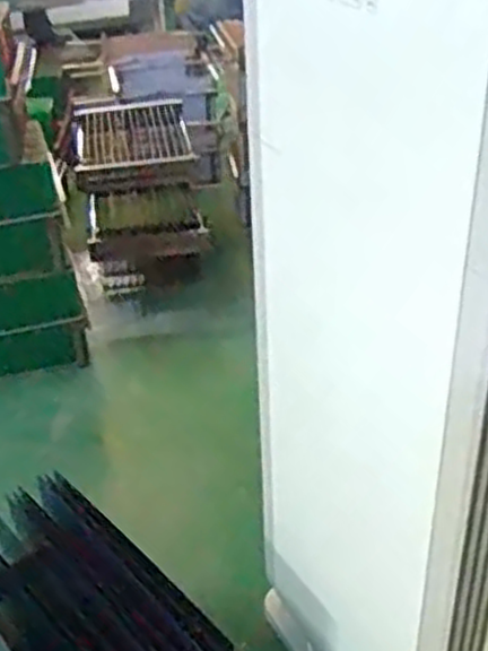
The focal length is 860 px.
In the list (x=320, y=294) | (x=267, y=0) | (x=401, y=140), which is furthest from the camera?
(x=320, y=294)

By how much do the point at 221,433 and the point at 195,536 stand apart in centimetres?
35.0

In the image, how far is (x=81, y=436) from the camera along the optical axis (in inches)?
98.84

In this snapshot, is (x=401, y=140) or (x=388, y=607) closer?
(x=401, y=140)

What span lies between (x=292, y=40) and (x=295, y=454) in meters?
0.779

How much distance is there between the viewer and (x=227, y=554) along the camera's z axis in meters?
1.982

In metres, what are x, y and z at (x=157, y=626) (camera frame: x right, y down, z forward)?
(-0.166, 0.579, 1.597)

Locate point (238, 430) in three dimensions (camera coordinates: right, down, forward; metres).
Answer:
(-0.014, 0.289, 2.345)

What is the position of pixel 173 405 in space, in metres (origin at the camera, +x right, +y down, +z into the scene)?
(-0.209, 0.235, 2.508)

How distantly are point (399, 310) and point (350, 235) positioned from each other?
0.554ft

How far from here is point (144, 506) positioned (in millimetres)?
2230

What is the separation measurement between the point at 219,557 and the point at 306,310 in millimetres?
733

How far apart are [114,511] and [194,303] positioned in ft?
2.862

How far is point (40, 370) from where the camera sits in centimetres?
270.8

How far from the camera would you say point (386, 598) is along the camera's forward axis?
164.9 cm

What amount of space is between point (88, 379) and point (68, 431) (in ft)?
0.715

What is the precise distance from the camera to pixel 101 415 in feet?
8.405

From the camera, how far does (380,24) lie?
1303 millimetres

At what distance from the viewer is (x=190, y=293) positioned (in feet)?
9.664

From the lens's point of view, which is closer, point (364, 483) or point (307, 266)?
point (307, 266)

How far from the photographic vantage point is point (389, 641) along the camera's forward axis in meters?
1.625

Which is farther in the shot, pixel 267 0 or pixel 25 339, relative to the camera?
pixel 25 339

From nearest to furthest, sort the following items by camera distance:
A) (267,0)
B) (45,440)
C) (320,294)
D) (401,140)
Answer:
(267,0) → (401,140) → (320,294) → (45,440)
